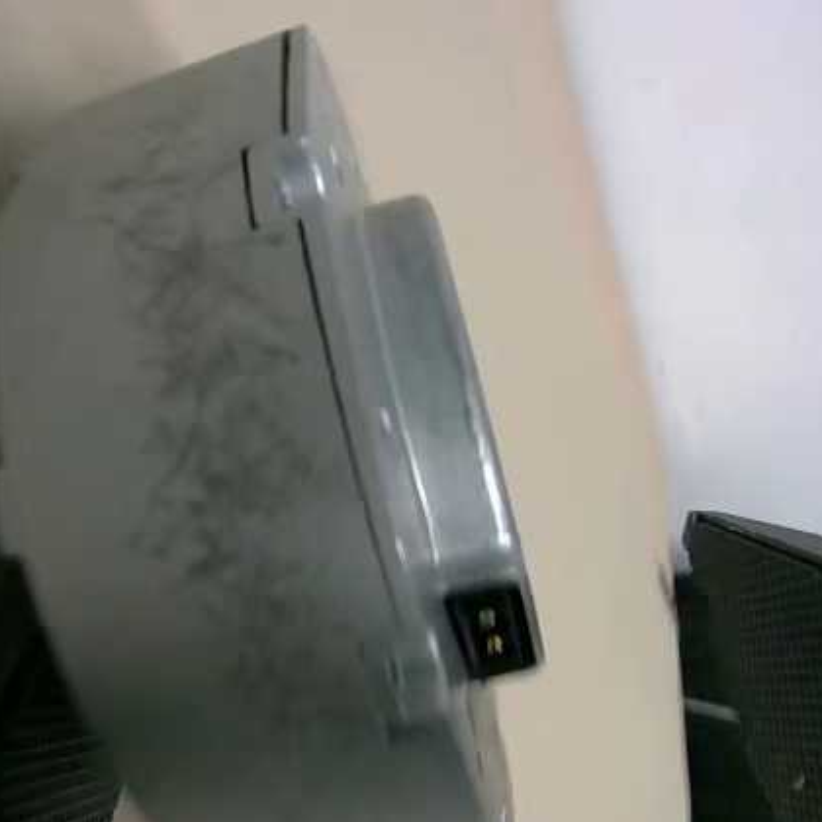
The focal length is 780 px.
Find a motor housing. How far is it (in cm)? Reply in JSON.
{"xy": [167, 490], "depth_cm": 5.9}
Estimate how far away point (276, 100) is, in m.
0.07
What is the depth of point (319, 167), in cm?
6.4
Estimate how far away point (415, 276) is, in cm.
6.8
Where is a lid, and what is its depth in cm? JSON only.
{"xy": [431, 429], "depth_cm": 6.4}
